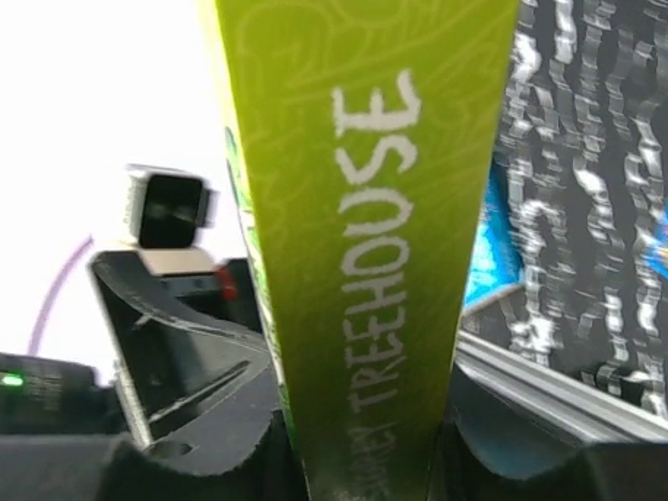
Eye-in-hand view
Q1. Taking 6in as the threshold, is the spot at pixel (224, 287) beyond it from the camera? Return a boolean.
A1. true

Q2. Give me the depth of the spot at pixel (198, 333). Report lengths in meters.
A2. 0.224m

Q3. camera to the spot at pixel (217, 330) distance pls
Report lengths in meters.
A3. 0.221m

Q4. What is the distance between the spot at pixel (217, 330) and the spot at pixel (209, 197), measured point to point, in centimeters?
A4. 12.8cm

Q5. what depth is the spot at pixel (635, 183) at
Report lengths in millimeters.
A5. 408mm

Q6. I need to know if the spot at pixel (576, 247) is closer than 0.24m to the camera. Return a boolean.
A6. false

